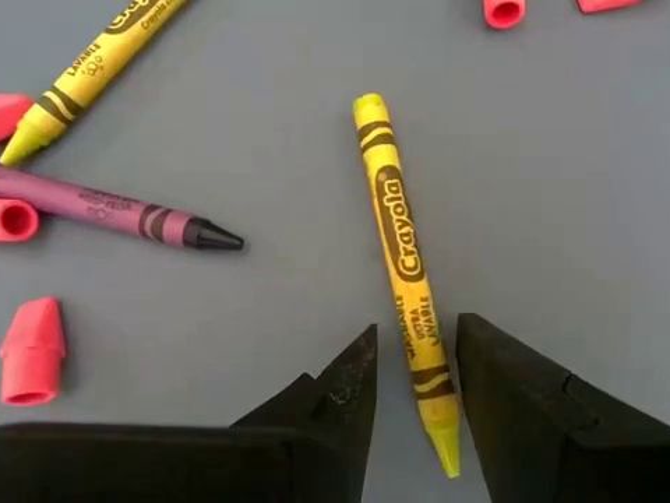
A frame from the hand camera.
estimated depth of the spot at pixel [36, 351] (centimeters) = 10.8
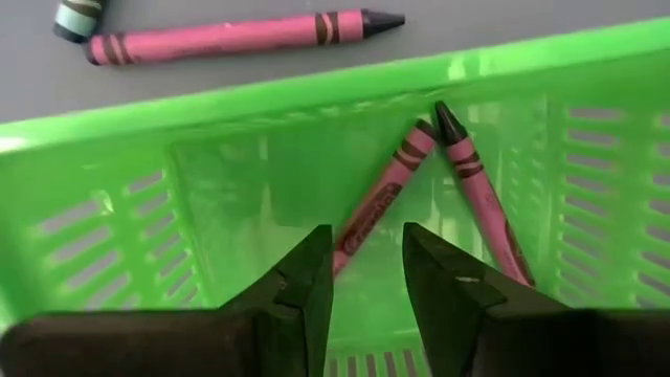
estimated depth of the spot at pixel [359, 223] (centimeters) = 11.0
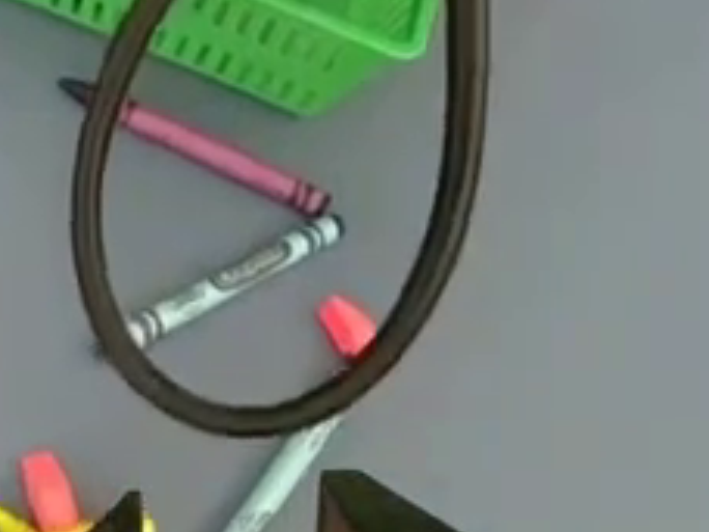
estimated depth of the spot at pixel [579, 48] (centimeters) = 39.9
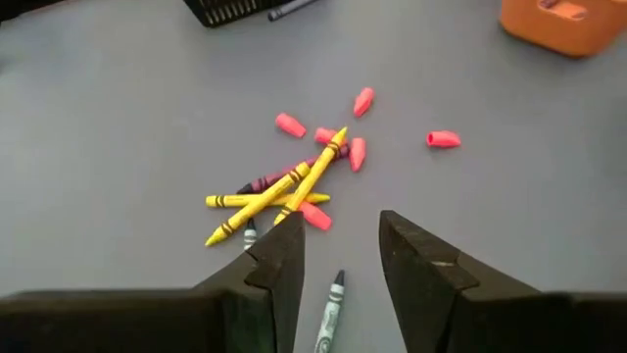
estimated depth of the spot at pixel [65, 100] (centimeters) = 31.8
